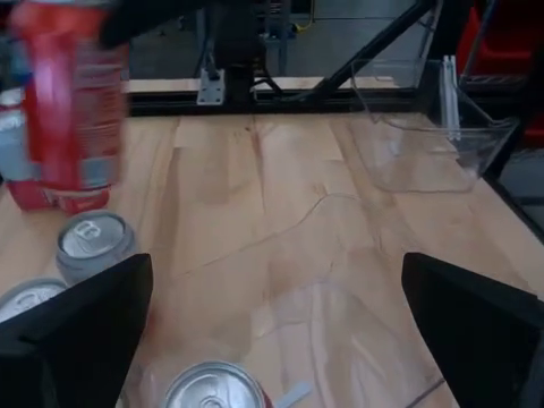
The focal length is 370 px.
<question>Estimate depth: the point at (524, 266).</question>
<answer>44.4 cm</answer>
<question>Straight-line distance, the point at (524, 266) to the point at (482, 75)?</question>
<answer>137.3 cm</answer>
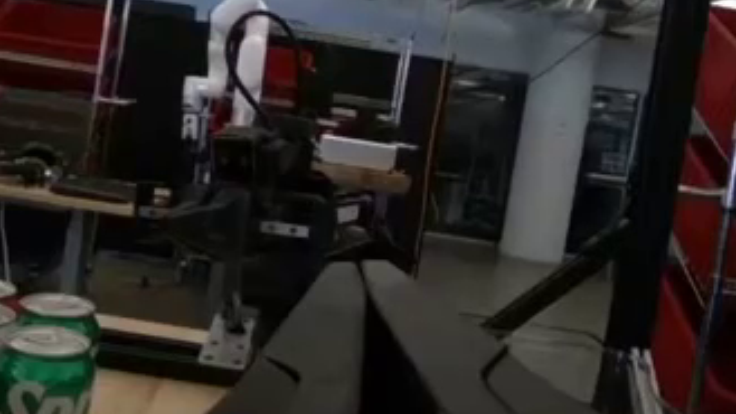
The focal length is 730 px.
<question>Estimate depth: the point at (410, 97).</question>
<answer>420.3 cm</answer>
<question>Straight-line distance, the point at (36, 198) to the point at (184, 365)?</question>
<answer>186.2 cm</answer>
